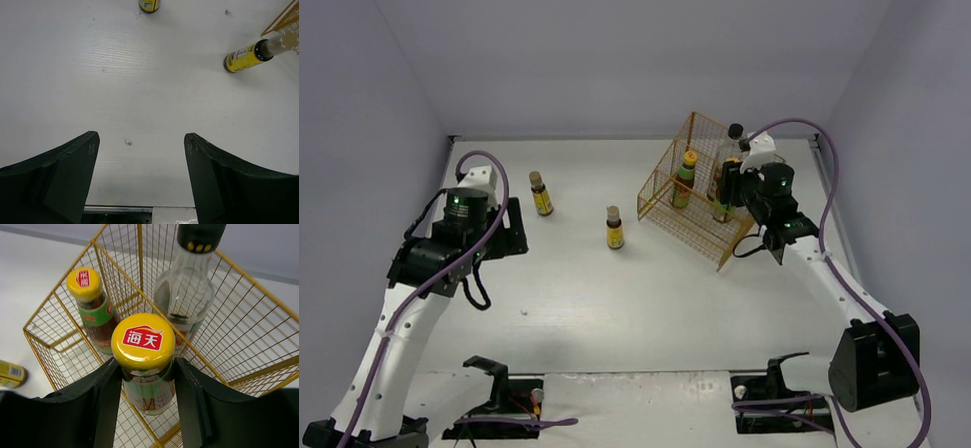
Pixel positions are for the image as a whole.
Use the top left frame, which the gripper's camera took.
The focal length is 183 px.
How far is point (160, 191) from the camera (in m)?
0.398
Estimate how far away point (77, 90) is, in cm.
37.5
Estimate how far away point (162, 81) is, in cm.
38.9
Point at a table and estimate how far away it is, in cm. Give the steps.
Pixel: (140, 70)
Endpoints: (149, 15), (149, 206)
Apparent size = 206 − 15 = 191 px
Actual size ≈ 41.1 cm
Depth = focal length × actual size ÷ apparent size = 183 × 41.1 ÷ 191 = 39.4 cm
